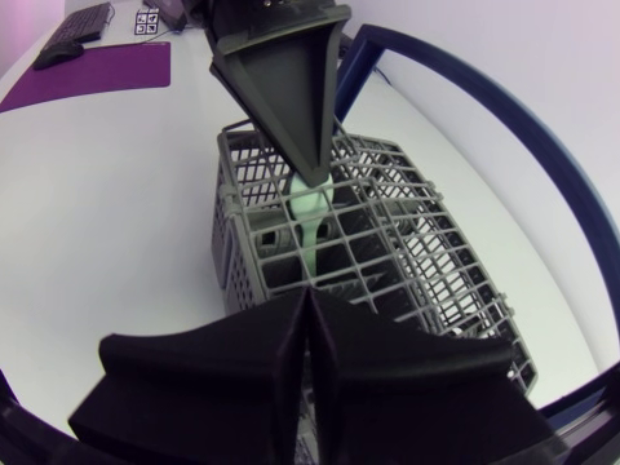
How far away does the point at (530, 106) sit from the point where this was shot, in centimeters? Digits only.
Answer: 42.1
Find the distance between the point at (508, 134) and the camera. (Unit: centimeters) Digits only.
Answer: 48.3
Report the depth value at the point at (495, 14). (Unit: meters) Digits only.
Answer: 0.406
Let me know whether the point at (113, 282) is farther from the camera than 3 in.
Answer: Yep.
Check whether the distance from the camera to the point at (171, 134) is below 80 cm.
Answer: Yep.
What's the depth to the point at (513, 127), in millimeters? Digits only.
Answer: 71
